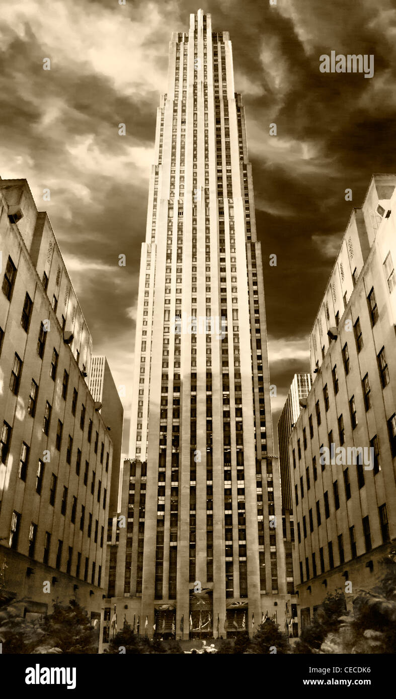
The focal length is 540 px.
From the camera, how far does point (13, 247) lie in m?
29.4

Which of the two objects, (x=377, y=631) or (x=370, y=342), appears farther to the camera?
(x=370, y=342)

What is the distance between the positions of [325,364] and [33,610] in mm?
28019

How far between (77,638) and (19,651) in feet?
22.2

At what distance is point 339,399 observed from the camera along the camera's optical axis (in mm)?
40062

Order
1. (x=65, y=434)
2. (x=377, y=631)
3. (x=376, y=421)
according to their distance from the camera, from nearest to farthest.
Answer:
(x=377, y=631) < (x=376, y=421) < (x=65, y=434)

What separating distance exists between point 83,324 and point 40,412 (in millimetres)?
18307

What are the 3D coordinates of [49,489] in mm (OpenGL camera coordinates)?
(-9989, -9399, -36344)

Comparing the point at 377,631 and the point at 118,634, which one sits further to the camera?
the point at 118,634

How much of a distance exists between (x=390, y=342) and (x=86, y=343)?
32.2m

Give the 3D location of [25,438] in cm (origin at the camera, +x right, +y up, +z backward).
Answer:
(-1010, -521, -3180)

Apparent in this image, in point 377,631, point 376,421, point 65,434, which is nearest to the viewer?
point 377,631

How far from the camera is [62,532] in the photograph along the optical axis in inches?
1558

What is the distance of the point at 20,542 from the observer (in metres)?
30.6

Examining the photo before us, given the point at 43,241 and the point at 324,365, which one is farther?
the point at 324,365

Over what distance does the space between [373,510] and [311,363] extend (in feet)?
83.2

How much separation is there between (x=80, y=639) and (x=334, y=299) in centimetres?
3139

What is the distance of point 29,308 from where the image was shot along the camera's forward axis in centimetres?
3312

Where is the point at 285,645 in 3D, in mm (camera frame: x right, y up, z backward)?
(5005, -17054, -31156)

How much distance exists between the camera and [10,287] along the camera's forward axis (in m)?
29.4

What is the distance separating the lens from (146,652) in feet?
104

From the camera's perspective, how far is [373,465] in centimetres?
3212

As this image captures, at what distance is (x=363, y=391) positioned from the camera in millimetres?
34562
